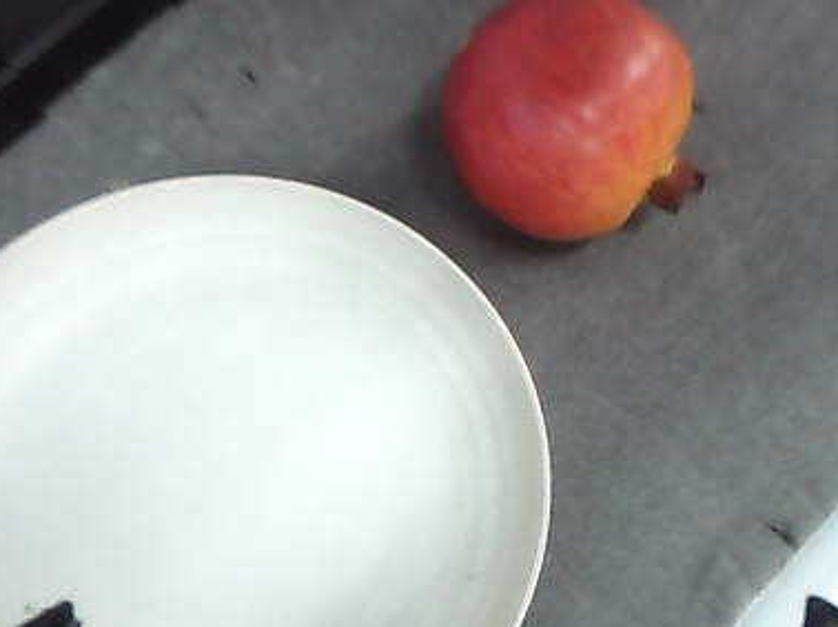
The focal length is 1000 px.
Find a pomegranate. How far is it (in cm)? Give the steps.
Position in the image: (570, 89)
Edge pixels: (451, 148), (691, 68)
Apparent size = √((691 − 451)² + (148 − 68)²) = 253 px
Real size ≈ 7.9 cm
Distance = focal length × real size / apparent size = 1000 × 7.9 / 253 = 31.2 cm
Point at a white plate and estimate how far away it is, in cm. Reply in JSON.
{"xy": [220, 413], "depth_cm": 33.0}
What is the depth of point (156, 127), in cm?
37.2
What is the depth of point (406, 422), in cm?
32.9
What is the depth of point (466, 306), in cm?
32.3
